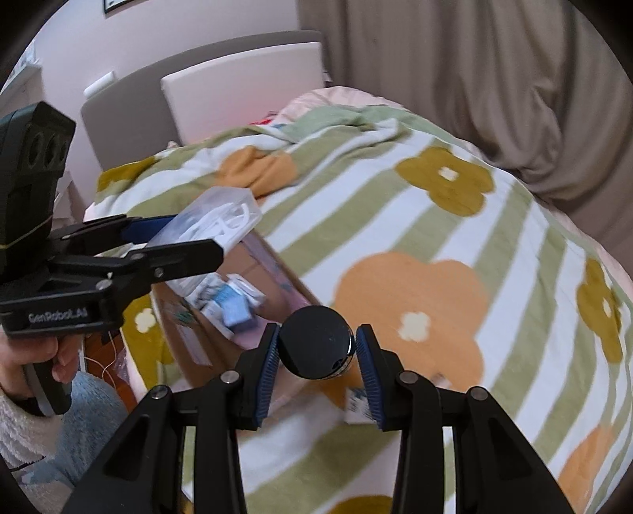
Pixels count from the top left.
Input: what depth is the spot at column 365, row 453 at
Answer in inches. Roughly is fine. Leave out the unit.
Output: 9
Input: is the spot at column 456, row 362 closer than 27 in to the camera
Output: Yes.
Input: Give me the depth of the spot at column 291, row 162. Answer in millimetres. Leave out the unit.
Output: 526
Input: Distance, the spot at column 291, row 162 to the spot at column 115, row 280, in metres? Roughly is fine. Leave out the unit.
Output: 0.52
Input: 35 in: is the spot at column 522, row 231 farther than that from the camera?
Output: No.
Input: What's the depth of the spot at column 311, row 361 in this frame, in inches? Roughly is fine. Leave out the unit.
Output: 4
